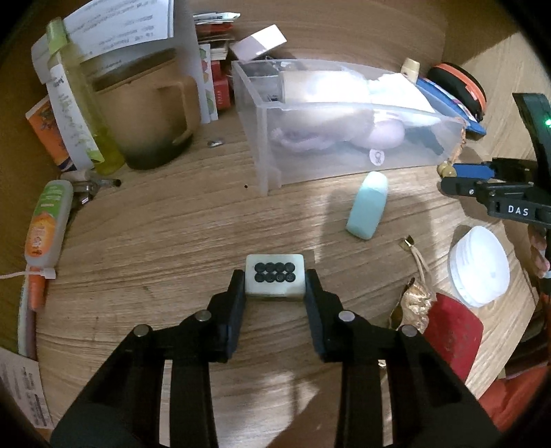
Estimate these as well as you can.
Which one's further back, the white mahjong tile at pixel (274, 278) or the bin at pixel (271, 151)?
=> bin
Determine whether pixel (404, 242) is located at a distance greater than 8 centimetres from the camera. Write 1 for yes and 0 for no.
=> 1
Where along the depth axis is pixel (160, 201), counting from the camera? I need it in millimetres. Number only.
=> 167
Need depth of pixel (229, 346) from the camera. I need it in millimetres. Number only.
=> 68
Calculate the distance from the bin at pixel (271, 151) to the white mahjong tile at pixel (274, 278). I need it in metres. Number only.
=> 0.083
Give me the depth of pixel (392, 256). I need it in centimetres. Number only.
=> 13.7
